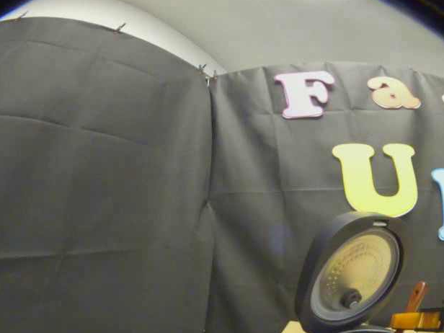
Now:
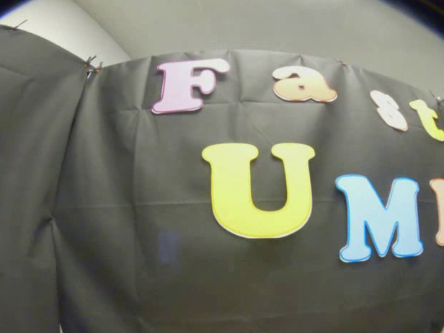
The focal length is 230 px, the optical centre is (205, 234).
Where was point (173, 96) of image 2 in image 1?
[297, 104]
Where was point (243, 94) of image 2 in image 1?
[352, 103]
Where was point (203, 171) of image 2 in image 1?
[335, 165]
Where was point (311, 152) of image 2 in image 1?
[411, 151]
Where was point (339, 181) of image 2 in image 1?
[434, 174]
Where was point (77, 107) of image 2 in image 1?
[211, 108]
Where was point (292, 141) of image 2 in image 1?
[397, 142]
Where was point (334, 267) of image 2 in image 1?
[434, 244]
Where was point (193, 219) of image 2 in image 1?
[331, 202]
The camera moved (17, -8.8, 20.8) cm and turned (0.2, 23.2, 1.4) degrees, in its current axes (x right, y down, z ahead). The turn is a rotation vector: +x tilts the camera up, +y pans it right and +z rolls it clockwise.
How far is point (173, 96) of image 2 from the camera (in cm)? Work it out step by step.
In image 1: (297, 104)
Lens distortion: too large to triangulate
Depth ≈ 73.1 cm
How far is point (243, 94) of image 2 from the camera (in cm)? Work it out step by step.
In image 1: (352, 103)
Lens distortion: too large to triangulate
Depth ≈ 70.8 cm
